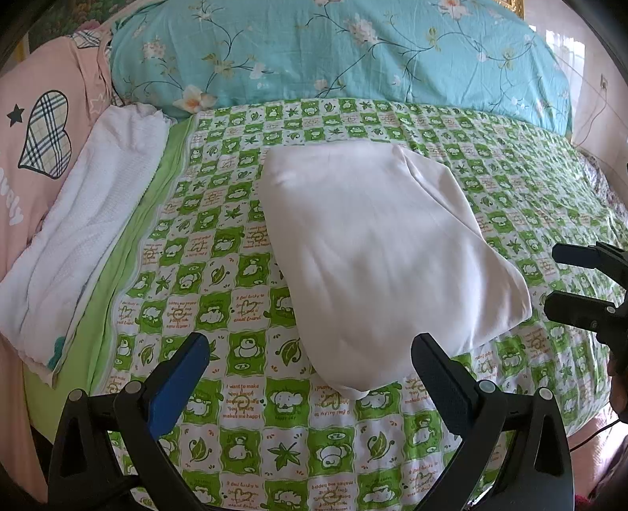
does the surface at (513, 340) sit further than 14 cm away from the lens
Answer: yep
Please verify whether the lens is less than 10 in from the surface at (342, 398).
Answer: yep
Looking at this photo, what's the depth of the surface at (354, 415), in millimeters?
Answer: 171 mm
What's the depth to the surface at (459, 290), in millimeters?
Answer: 187 mm
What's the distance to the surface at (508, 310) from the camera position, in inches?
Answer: 7.4 in
